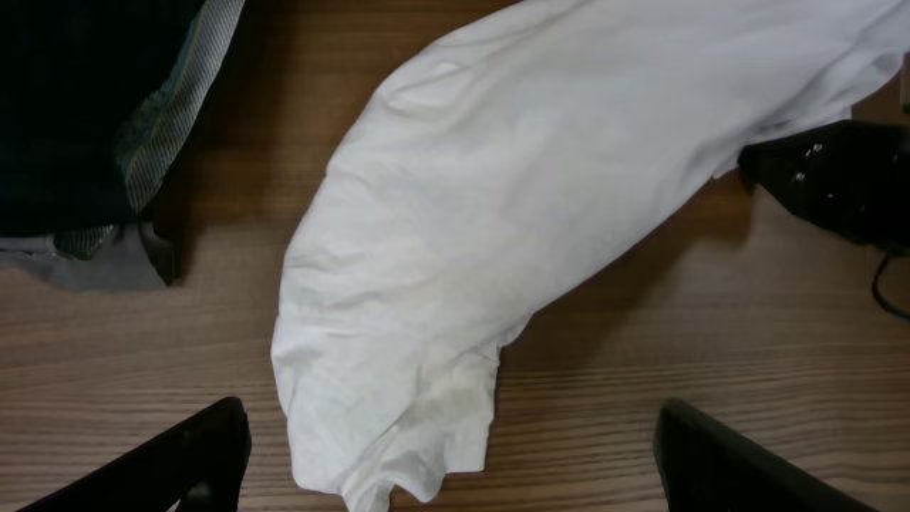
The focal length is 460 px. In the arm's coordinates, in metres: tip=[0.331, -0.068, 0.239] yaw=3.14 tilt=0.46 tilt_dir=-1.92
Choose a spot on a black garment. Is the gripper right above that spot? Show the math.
Black garment: at (90, 50)
Where the gripper would land: (400, 295)
Error right in the image ~ -0.158 m
Error up in the image ~ 0.131 m
Image right, in the arm's axes = (cos(yaw), sin(yaw)) = (cos(3.14), sin(3.14)) = (-1.000, 0.002)
Image up, in the arm's axes = (-sin(yaw), cos(yaw)) = (-0.002, -1.000)
Move = error right * image right + error up * image up = -0.158 * (-1.000, 0.002) + 0.131 * (-0.002, -1.000) = (0.158, -0.131) m
Goal = tip + move = (0.331, -0.068) + (0.158, -0.131) = (0.489, -0.199) m
Distance to move = sqrt(0.158**2 + (-0.131)**2) = 0.205 m
Lined up (within 0.02 m)? 0.205 >= 0.02, so no
